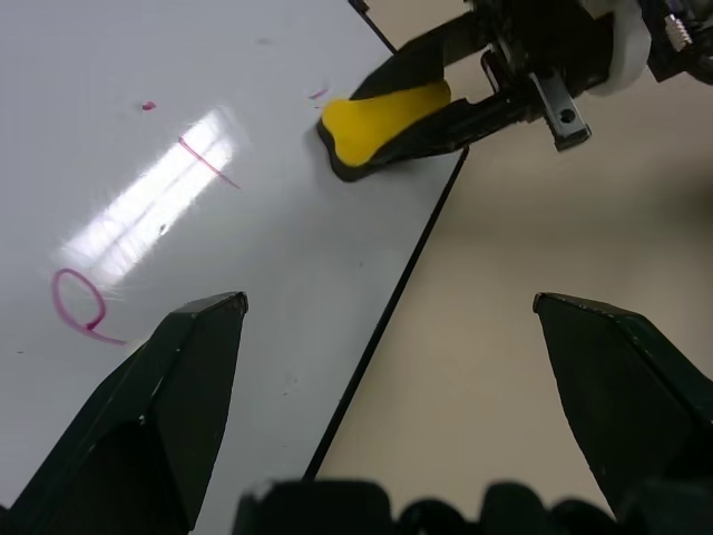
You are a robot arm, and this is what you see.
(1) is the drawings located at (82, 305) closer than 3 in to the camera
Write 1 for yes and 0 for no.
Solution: 0
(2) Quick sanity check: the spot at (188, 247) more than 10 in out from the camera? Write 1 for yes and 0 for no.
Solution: 0
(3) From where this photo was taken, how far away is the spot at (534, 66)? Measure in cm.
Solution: 16.9
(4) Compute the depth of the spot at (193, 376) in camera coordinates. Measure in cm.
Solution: 7.1
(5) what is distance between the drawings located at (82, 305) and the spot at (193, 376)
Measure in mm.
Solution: 100
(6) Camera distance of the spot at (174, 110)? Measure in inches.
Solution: 7.4
